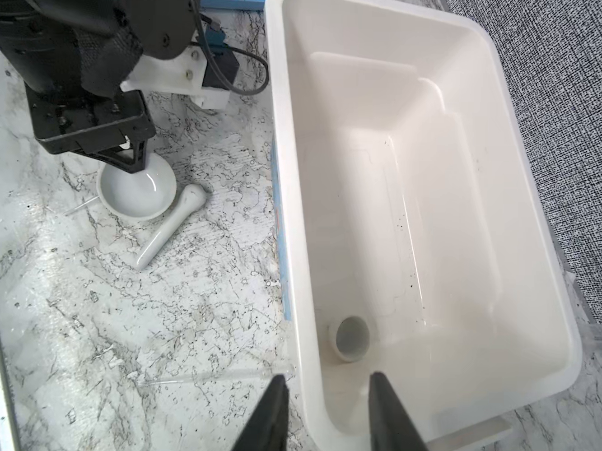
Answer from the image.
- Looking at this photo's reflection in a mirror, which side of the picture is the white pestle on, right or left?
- Right
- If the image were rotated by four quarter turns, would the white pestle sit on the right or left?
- Left
